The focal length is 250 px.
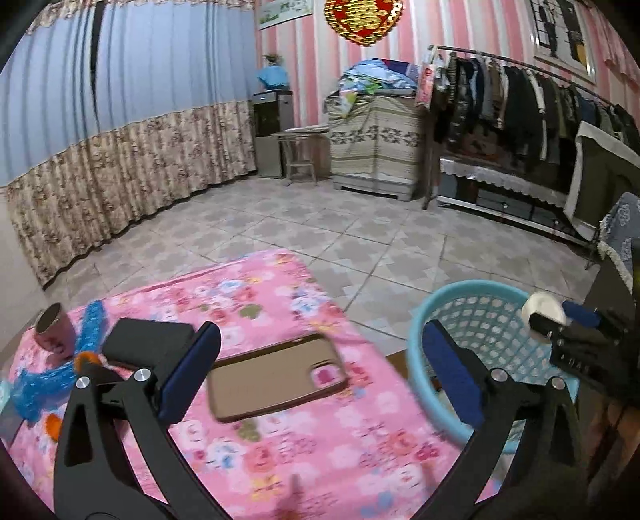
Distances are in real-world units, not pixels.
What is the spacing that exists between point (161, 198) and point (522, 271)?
2982mm

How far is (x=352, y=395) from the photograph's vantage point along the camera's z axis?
217mm

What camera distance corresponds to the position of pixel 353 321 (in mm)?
911

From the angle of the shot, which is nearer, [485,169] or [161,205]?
[485,169]

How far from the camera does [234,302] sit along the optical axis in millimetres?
332

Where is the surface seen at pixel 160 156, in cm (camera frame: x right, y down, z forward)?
(-154.0, -94.5, 188.7)

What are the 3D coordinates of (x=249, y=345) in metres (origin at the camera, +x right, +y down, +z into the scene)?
(-0.083, 0.106, 0.270)

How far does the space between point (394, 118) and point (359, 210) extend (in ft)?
2.578

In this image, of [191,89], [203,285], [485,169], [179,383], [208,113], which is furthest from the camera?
[208,113]

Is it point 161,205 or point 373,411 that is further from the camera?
point 161,205

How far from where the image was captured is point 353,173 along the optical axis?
6.722ft

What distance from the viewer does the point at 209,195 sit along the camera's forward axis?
2.369m

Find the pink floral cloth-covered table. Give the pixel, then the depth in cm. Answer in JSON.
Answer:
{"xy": [320, 460], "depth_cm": 15.7}

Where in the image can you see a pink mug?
[52, 328]

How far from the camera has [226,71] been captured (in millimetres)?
2049

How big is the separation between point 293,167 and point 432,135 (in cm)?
144.0

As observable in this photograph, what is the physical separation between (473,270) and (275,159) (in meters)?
2.301

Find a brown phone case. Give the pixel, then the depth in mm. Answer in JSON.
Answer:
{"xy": [275, 379], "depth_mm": 232}

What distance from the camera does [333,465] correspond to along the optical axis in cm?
15.2

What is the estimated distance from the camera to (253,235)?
5.059 ft

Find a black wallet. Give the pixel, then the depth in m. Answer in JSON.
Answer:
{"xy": [148, 340], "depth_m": 0.253}
